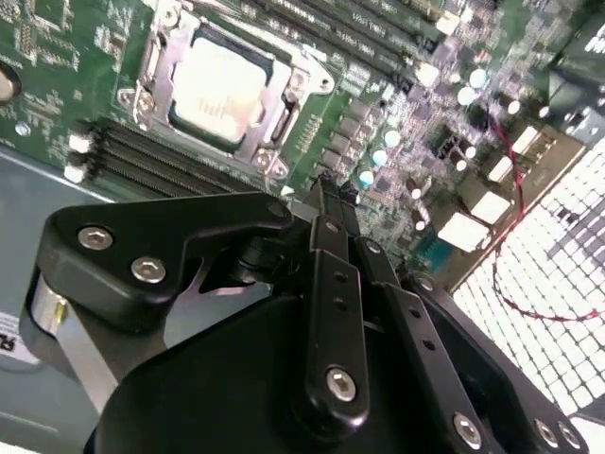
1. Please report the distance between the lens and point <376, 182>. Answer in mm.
222 millimetres
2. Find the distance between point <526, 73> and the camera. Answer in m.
0.186 metres
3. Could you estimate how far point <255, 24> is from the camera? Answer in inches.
7.1 inches
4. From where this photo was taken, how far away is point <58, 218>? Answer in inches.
2.8 inches
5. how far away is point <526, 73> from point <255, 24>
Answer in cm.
13.6 centimetres
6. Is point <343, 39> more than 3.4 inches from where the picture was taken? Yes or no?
yes
